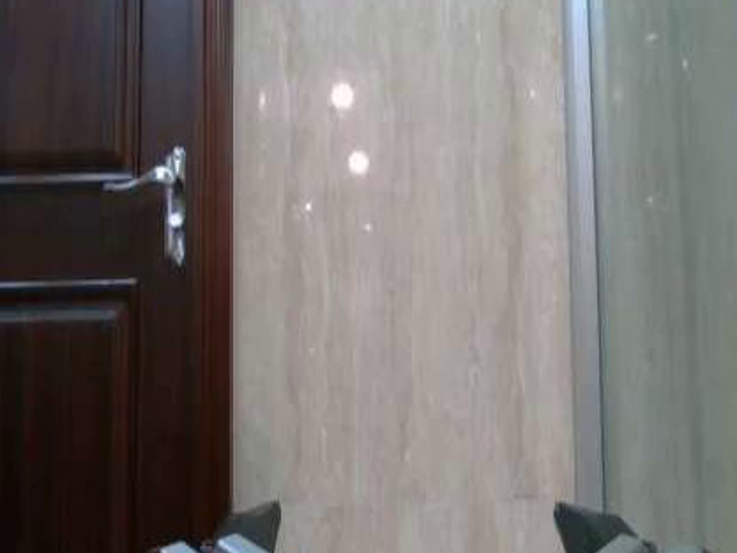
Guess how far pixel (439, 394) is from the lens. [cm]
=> Pixel (439, 394) sits about 82.7 cm away.
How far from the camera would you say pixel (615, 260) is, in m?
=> Roughly 0.768 m.
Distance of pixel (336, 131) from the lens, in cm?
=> Estimated at 87.9 cm.
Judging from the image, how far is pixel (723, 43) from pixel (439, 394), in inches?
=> Somewhere around 18.7 in.
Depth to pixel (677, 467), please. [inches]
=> 22.4 in from the camera.
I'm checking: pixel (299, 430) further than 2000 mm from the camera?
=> no
